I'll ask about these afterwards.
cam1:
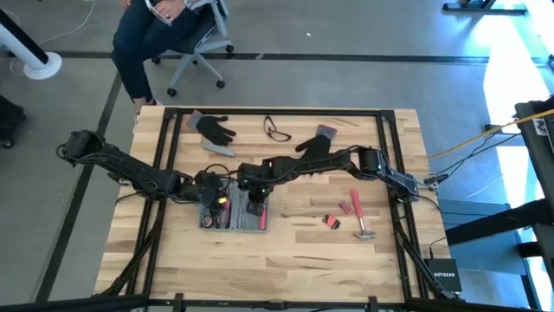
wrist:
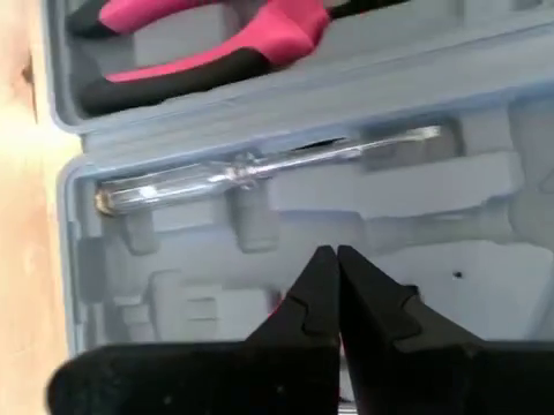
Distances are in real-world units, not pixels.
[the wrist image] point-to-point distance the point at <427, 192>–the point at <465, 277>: 31 mm
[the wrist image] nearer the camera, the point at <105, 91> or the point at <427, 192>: the point at <427, 192>
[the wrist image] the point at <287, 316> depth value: 67 mm
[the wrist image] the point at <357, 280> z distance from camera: 82 mm
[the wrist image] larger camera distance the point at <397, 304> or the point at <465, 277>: the point at <465, 277>
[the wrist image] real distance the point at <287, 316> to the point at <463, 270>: 83 mm
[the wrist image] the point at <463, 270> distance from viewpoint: 123 mm
